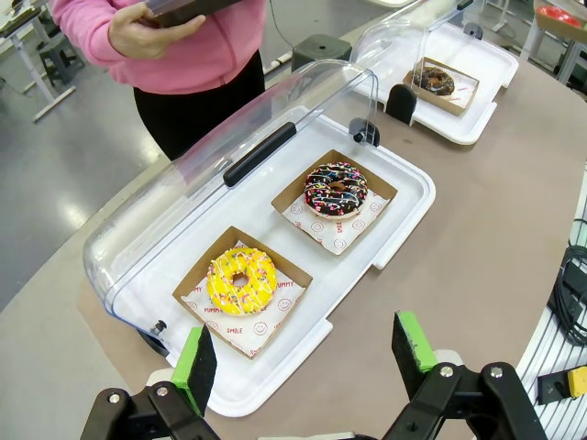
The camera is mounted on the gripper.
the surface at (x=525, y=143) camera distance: 555 millimeters.
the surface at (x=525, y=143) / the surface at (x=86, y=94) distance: 3052 millimeters.
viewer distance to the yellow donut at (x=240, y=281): 429 millimeters.
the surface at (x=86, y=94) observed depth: 2341 millimeters.
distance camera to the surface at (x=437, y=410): 72 millimeters.
